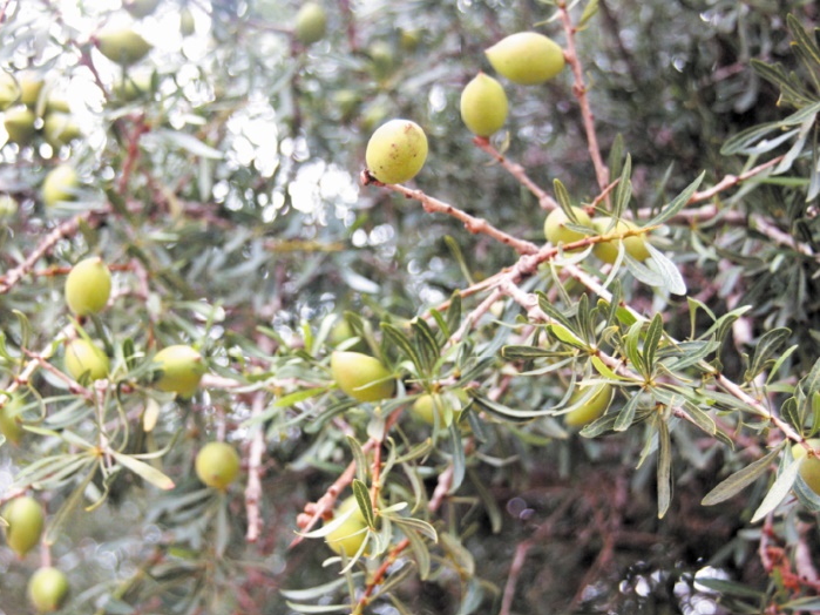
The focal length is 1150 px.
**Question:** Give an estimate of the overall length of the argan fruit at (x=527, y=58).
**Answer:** 1.2 inches

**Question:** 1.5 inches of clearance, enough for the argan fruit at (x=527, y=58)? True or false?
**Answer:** True

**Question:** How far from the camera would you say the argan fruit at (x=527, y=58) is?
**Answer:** 18.1 inches

